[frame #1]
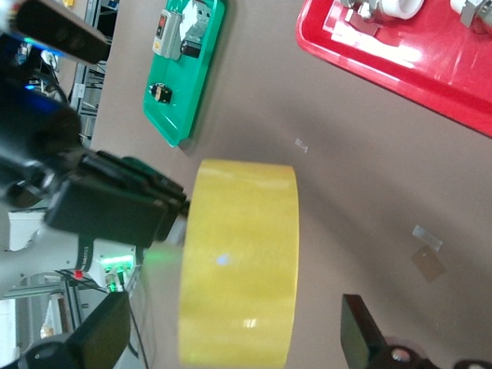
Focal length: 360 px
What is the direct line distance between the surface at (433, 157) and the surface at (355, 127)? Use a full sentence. The distance separating the surface at (433, 157) and the surface at (355, 127) is roughly 10.4 centimetres.
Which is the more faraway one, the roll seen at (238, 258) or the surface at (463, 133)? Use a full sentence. Between the roll seen at (238, 258) and the surface at (463, 133), the object deeper in the scene is the surface at (463, 133).
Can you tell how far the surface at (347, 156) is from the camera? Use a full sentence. From the look of it, the surface at (347, 156) is 43.2 centimetres from the camera.
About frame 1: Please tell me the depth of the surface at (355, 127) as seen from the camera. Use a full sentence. The range from the camera to the surface at (355, 127) is 42.3 centimetres.
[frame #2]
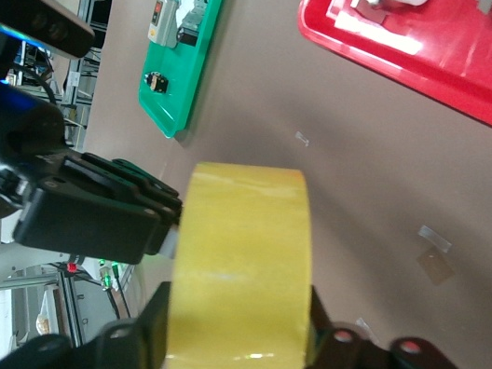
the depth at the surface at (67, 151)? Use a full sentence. Measured from the camera, the surface at (67, 151) is 23.9 centimetres away.
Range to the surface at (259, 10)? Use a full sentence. In this image, the depth of the surface at (259, 10) is roughly 56.4 centimetres.
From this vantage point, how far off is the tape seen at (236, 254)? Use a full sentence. Measured from the camera, the tape seen at (236, 254) is 13.1 centimetres away.
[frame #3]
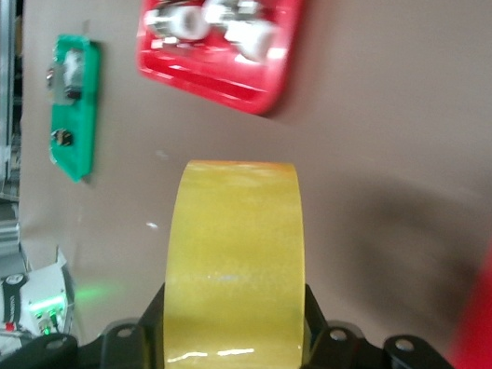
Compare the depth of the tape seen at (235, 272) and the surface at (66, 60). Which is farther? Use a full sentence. Checking the tape seen at (235, 272) against the surface at (66, 60), the farther from the camera turns out to be the surface at (66, 60).
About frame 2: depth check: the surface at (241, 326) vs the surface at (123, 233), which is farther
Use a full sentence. From the camera's viewpoint, the farther of the surface at (241, 326) and the surface at (123, 233) is the surface at (123, 233).
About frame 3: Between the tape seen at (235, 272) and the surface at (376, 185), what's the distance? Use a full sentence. Taking depth into account, the tape seen at (235, 272) and the surface at (376, 185) are 22.0 centimetres apart.
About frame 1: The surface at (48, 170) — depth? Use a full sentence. The photo places the surface at (48, 170) at a depth of 21.5 centimetres.
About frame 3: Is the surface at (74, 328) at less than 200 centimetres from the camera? yes
